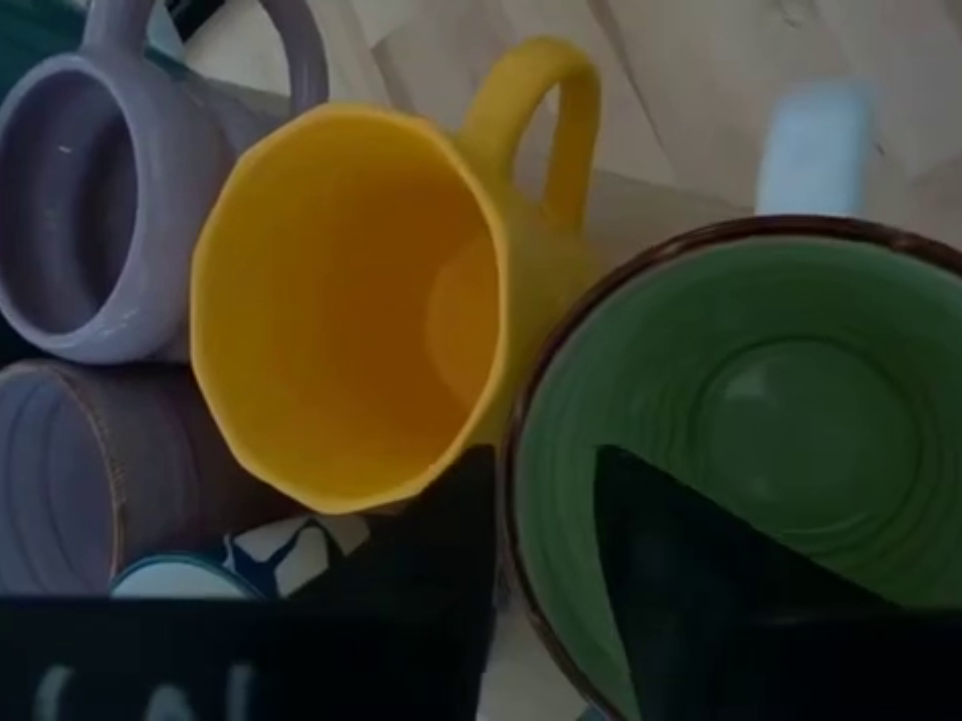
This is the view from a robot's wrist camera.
Would you need to slide right to line up with the orange mug seen at (363, 301)? Reply YES or NO. NO
What is the forward (approach-axis) distance from the jaw tips to the orange mug seen at (363, 301)? Reply in plain English. About 3.9 inches along the axis.
Am I, at my fingertips, closer than 4.7 inches to the green mug seen at (824, 431)? Reply YES or NO. YES
